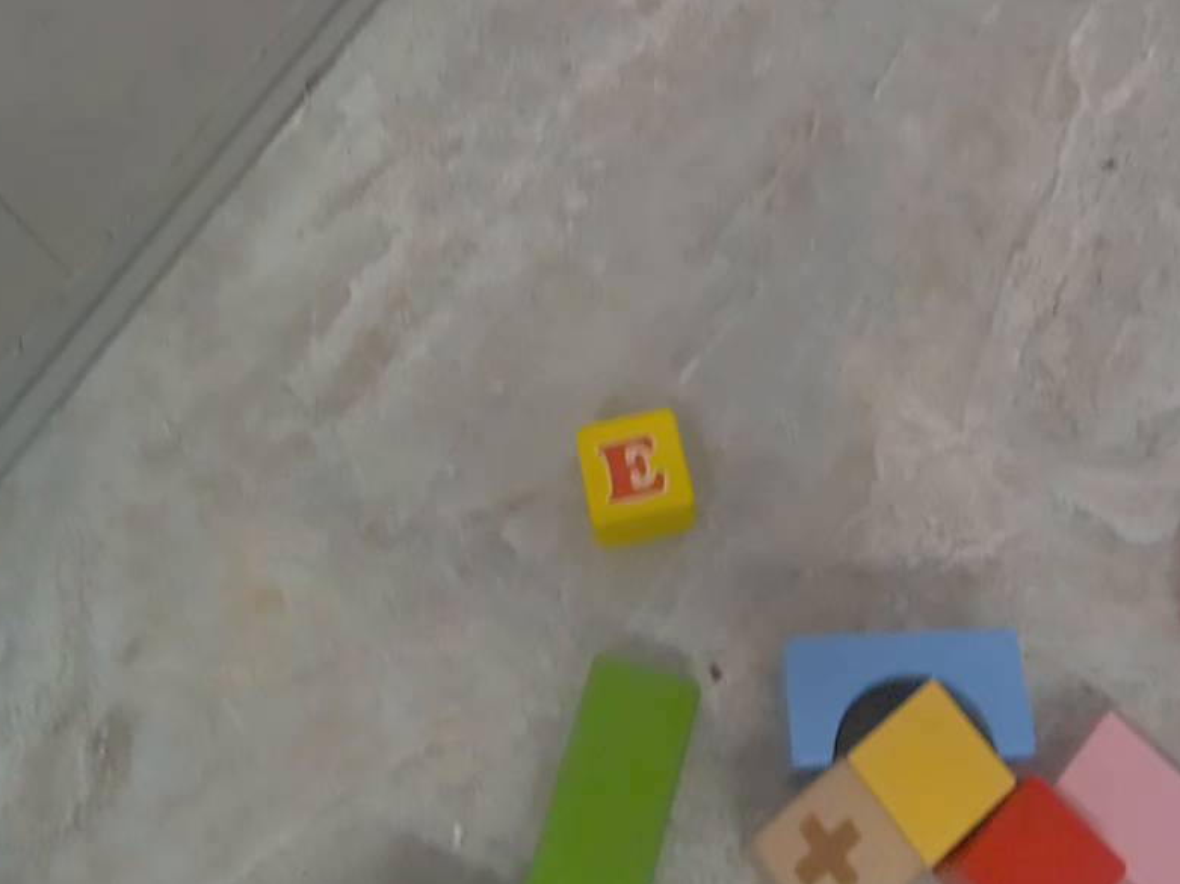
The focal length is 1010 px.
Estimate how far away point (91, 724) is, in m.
0.26
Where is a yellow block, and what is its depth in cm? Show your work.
Pixel: (931, 769)
Edge pixels: (887, 809), (981, 732)
Apparent span = sqrt((981 - 887)^2 + (809 - 732)^2) = 122 px
Physical span: about 2.8 cm
Depth = focal length * physical span / apparent span = 1010 * 2.8 / 122 = 23.2 cm
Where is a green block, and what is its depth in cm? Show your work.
Pixel: (599, 853)
Edge pixels: (557, 781), (668, 813)
Apparent span = sqrt((668 - 557)^2 + (813 - 781)^2) = 116 px
Physical span: about 2.8 cm
Depth = focal length * physical span / apparent span = 1010 * 2.8 / 116 = 24.4 cm
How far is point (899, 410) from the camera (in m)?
0.31
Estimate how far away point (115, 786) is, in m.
0.26
